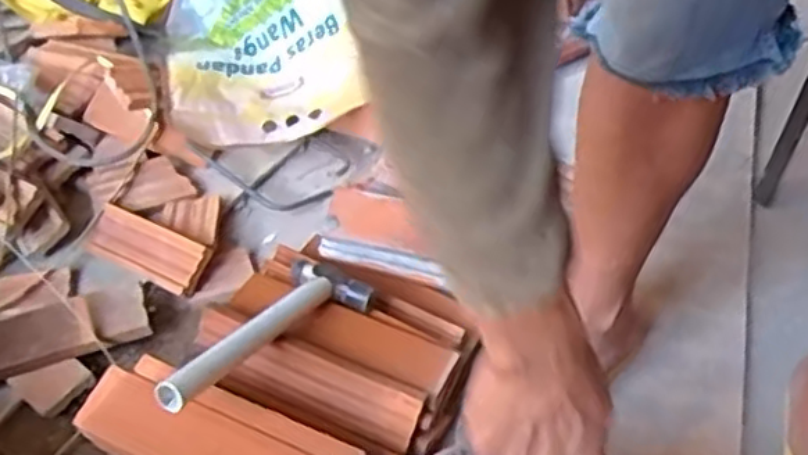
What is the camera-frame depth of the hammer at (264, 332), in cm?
76.1
